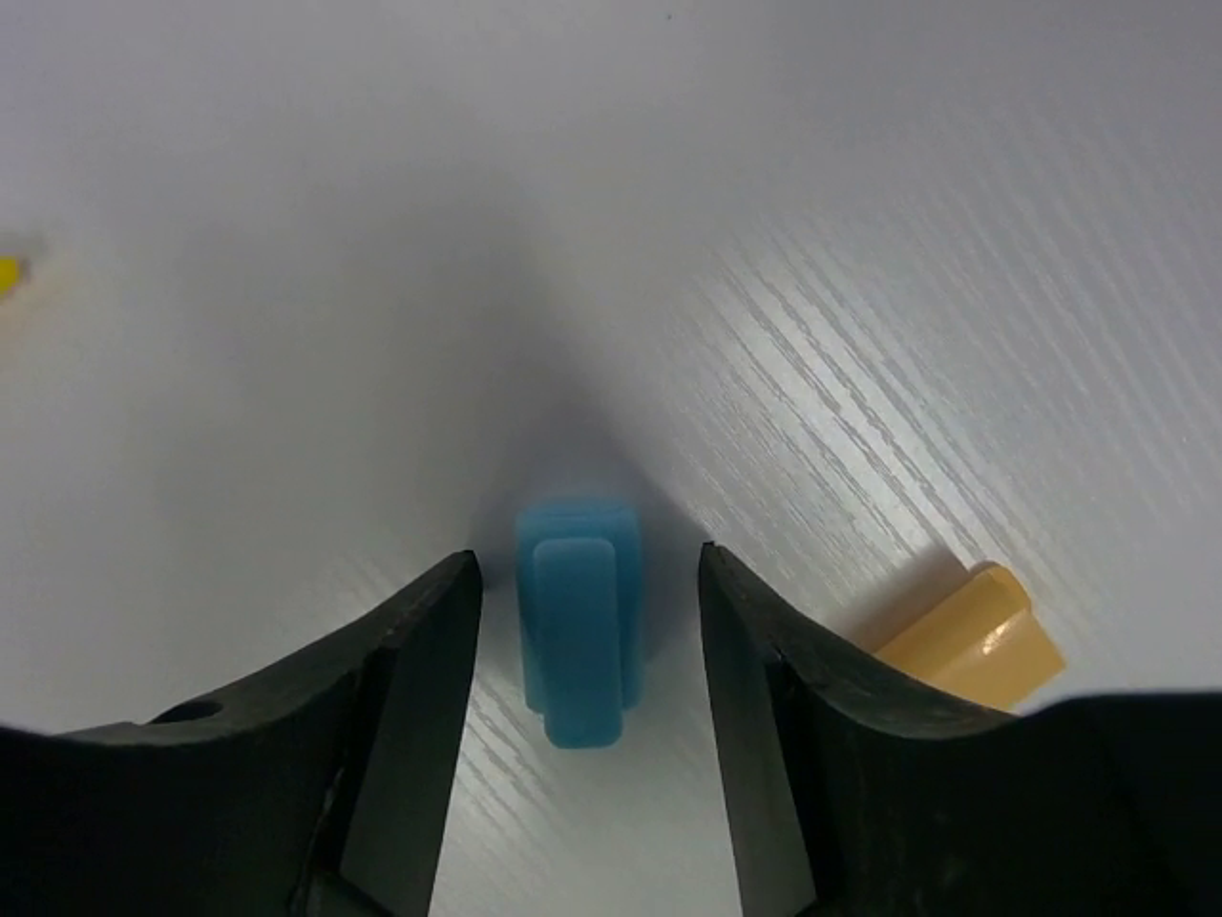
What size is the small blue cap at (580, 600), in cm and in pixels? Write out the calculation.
Physical size: about 4.5 cm
Opposite edges: (580, 503), (580, 747)
Apparent size = 747 - 503 = 244 px
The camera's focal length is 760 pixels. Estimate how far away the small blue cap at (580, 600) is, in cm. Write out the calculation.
Distance from the camera = focal length * physical size / apparent size = 760 * 4.5 / 244 = 14.0 cm
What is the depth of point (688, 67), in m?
0.132
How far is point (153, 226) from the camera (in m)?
0.137
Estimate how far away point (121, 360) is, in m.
0.141
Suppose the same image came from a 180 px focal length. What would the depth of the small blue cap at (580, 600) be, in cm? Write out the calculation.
Distance from the camera = focal length * physical size / apparent size = 180 * 4.5 / 244 = 3.3 cm
